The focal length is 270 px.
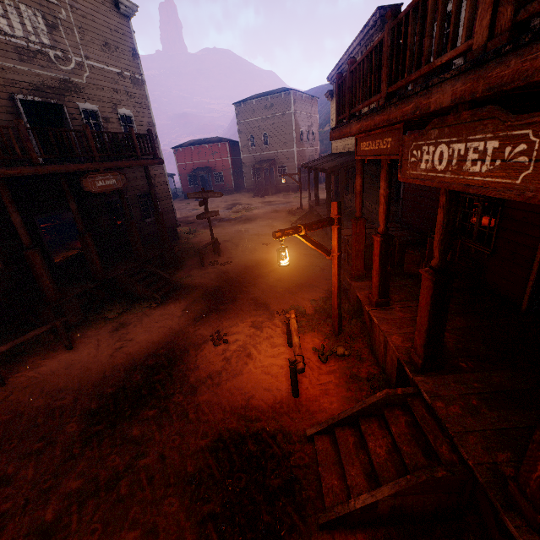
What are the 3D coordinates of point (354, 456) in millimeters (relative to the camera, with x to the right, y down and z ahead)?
(1212, 2674, 3874)

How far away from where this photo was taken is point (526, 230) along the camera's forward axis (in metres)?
5.29

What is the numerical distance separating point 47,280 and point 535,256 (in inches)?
475

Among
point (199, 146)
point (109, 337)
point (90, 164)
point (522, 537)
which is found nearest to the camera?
point (522, 537)

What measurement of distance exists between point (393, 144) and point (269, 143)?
33.6 meters

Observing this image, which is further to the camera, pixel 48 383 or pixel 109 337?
pixel 109 337

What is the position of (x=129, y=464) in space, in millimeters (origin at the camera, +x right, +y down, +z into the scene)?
(-2299, 3184, 4427)

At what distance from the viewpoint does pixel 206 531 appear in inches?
138

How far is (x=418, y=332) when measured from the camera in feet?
14.0

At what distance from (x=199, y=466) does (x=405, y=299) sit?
536 cm

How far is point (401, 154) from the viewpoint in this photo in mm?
3261

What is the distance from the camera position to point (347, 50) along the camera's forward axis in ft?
43.7

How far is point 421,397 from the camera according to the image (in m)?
4.05

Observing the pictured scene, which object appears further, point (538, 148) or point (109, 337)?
point (109, 337)

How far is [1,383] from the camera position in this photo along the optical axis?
6.39m

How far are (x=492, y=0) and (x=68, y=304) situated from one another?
10873mm

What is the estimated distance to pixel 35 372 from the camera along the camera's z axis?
22.4 feet

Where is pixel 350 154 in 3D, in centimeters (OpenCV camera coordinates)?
(410, -592, 1382)

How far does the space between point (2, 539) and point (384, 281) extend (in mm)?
7364

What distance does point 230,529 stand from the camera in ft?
11.5

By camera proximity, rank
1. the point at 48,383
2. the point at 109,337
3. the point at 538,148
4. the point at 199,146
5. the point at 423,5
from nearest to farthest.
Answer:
the point at 538,148, the point at 423,5, the point at 48,383, the point at 109,337, the point at 199,146

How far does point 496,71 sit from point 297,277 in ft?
29.1
